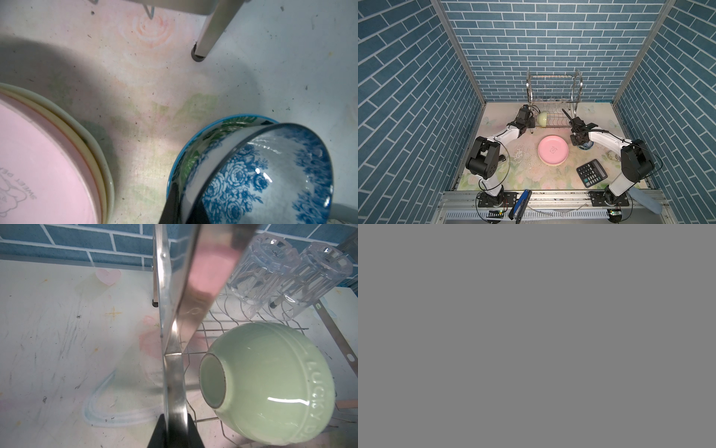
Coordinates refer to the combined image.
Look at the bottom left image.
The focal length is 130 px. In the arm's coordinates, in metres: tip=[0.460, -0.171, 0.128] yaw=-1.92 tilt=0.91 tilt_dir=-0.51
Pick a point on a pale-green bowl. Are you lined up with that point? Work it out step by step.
Pale-green bowl: pixel (271, 383)
Going straight down, the gripper lands at: (173, 419)
Gap right in the image ~ 0.063 m
Gap up in the image ~ 0.021 m
Image right, in the arm's axes = (cos(yaw), sin(yaw)) = (cos(-1.92), sin(-1.92)) = (-0.342, -0.940)
Image up, in the arm's axes = (-sin(yaw), cos(yaw)) = (0.940, -0.342)
Move = gap right * image right + gap up * image up = 0.063 * (-0.342, -0.940) + 0.021 * (0.940, -0.342) = (-0.002, -0.066) m
Goal = tip + move = (0.460, -0.171) + (-0.002, -0.066) = (0.458, -0.237) m
Length of the move = sqrt((-0.002)**2 + (-0.066)**2) = 0.066 m
Lined up (within 0.02 m)? 0.066 >= 0.02, so no
